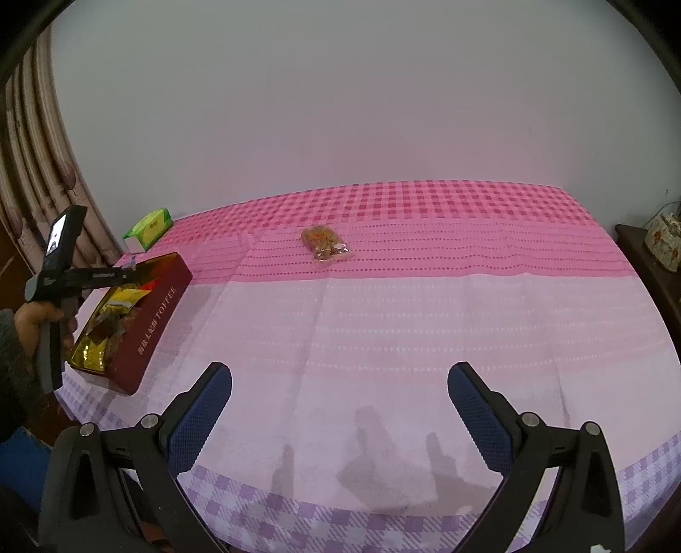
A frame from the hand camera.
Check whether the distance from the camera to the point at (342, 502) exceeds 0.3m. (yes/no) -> no
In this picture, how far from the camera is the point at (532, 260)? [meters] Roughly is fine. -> It's 0.27m away.
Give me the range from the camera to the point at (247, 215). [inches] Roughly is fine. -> Around 21in.
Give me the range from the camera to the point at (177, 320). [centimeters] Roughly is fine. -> I'd estimate 32cm.
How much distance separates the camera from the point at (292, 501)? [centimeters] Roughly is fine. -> About 14cm from the camera.
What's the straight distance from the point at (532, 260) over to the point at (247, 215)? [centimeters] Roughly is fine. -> About 53cm apart.
